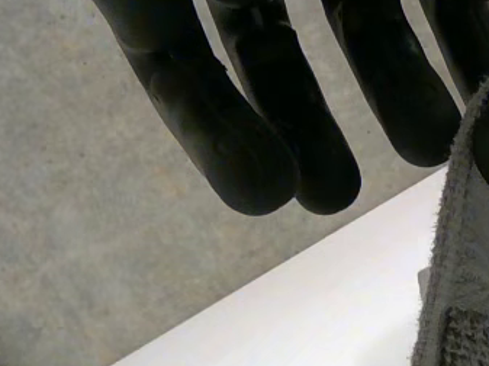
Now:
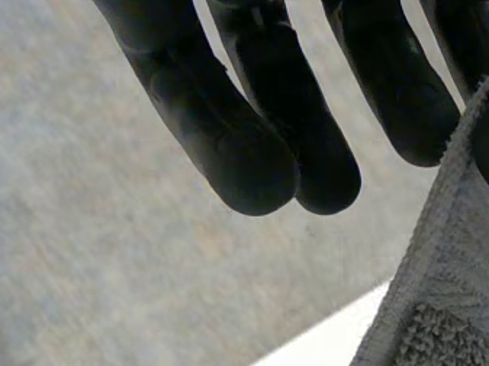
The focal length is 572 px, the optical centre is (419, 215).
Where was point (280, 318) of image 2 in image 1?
[239, 260]
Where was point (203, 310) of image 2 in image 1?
[160, 250]
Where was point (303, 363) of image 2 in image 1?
[260, 302]
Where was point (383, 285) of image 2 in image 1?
[342, 229]
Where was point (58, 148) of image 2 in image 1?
[4, 81]
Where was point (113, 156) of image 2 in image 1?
[64, 91]
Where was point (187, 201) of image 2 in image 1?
[142, 139]
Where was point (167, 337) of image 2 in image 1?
[124, 277]
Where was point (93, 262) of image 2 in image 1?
[45, 199]
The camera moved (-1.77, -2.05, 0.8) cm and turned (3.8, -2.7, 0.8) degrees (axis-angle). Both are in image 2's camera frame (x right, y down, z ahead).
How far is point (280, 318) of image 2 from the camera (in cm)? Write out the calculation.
Match in image 1: (239, 260)
Lens distortion: small
Corrected for the turn = (239, 260) rotated by (-3.8, 2.7, -0.8) degrees = (268, 300)
Shift in y = 300 - 318 = -18 px
Pixels from centre = 300 - 215 = 85 px
Depth = (focal length * move down - pixels from centre * move ahead) / shift = (572 * (-2.05) - 85 * 0.8) / (-18) = (-1172.6 - 68) / (-18) = -1240.6 / (-18) = 68.9 cm
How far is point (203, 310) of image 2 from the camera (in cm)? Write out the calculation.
Match in image 1: (160, 250)
Lens distortion: small
Corrected for the turn = (160, 250) rotated by (-3.8, 2.7, -0.8) degrees = (191, 291)
Shift in y = 291 - 310 = -19 px
Pixels from centre = 291 - 215 = 76 px
Depth = (focal length * move down - pixels from centre * move ahead) / shift = (572 * (-2.05) - 76 * 0.8) / (-19) = (-1172.6 - 60.8) / (-19) = -1233.4 / (-19) = 64.9 cm
